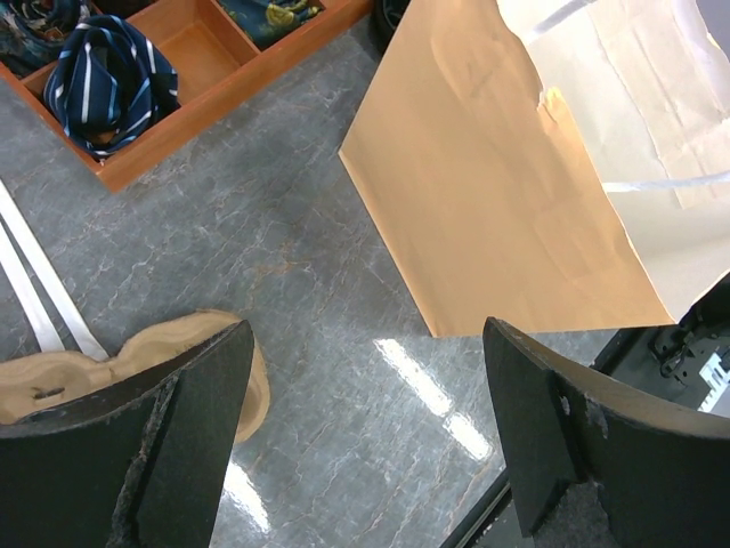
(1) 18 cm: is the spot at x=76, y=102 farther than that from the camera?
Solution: yes
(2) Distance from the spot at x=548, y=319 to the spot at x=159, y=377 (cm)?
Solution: 23
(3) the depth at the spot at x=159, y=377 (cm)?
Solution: 9
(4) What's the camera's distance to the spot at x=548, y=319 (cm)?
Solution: 27
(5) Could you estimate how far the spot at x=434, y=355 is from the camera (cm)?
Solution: 45
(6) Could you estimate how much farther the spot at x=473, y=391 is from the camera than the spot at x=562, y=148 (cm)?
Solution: 25
